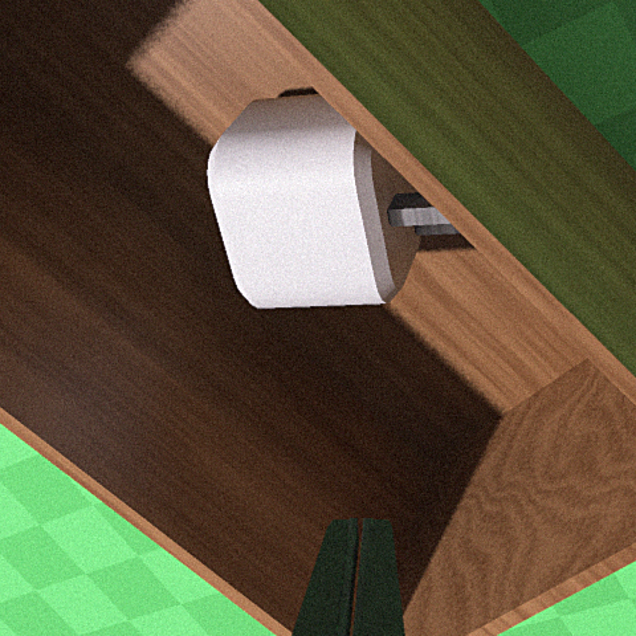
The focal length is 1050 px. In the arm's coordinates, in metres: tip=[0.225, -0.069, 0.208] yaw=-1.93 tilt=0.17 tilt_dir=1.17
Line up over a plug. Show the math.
Plug: pixel (313, 208)
Going straight down, the gripper lands at: (506, 96)
Gap right in the picture ~ -0.034 m
Gap up in the picture ~ -0.011 m
Picture right, in the arm's axes = (cos(yaw), sin(yaw)) = (cos(-1.93), sin(-1.93)) = (-0.352, -0.936)
Picture up, in the arm's axes = (-sin(yaw), cos(yaw)) = (0.936, -0.352)
Move = gap right * picture right + gap up * picture up = -0.034 * (-0.352, -0.936) + (-0.011) * (0.936, -0.352) = (0.002, 0.036) m
Goal = tip + move = (0.225, -0.069) + (0.002, 0.036) = (0.227, -0.033) m
Length of the move = sqrt(0.002**2 + 0.036**2) = 0.036 m
Lined up before moving (within 0.02 m)? 0.036 >= 0.02, so no
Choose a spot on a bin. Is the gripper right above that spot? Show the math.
Bin: pixel (313, 407)
Going straight down, the gripper lands at: (506, 96)
Gap right in the picture ~ -0.047 m
Gap up in the picture ~ -0.083 m
Picture right, in the arm's axes = (cos(yaw), sin(yaw)) = (cos(-1.93), sin(-1.93)) = (-0.352, -0.936)
Picture up, in the arm's axes = (-sin(yaw), cos(yaw)) = (0.936, -0.352)
Move = gap right * picture right + gap up * picture up = -0.047 * (-0.352, -0.936) + (-0.083) * (0.936, -0.352) = (-0.061, 0.073) m
Goal = tip + move = (0.225, -0.069) + (-0.061, 0.073) = (0.164, 0.004) m
Length of the move = sqrt((-0.061)**2 + 0.073**2) = 0.095 m
Lined up (within 0.02 m)? 0.095 >= 0.02, so no
